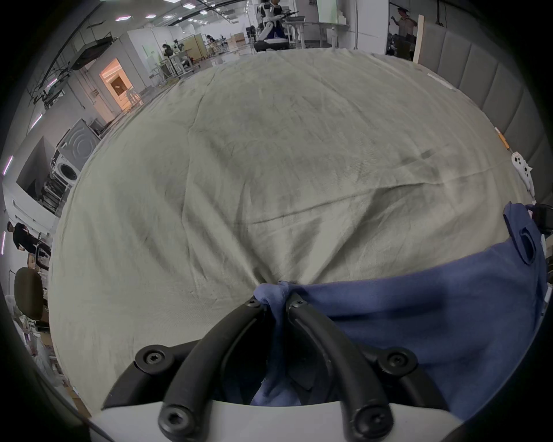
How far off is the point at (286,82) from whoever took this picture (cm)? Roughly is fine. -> It's 22cm away.
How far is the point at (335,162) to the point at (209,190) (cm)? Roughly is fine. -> Estimated: 11cm.
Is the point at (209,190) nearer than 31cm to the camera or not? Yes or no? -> yes
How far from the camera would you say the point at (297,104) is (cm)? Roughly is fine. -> I'd say 17cm.
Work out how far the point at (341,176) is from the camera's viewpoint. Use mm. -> Its depth is about 122mm.
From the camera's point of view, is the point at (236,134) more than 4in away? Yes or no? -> yes
